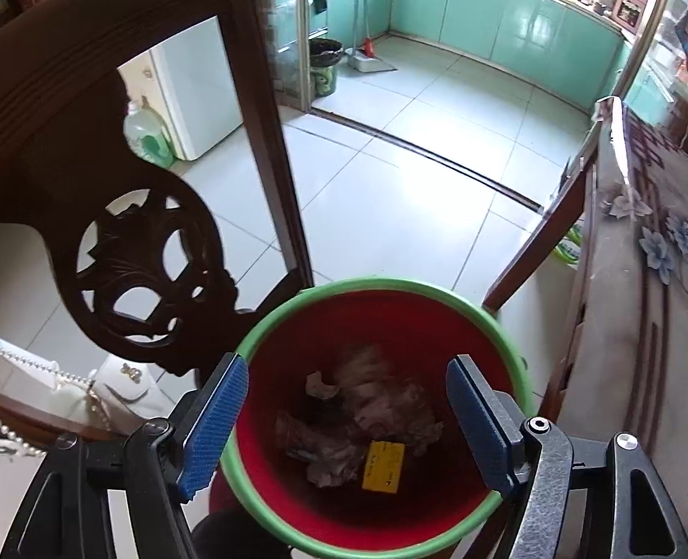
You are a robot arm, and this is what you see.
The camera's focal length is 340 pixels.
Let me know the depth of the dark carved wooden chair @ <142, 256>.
roughly 0.248 m
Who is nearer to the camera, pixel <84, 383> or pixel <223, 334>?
pixel <84, 383>
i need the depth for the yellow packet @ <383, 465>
roughly 0.308 m
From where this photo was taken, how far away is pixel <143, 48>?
roughly 0.168 m
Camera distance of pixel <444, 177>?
roughly 1.319 m
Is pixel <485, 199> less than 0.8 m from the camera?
no
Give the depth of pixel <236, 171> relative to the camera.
roughly 1.313 m
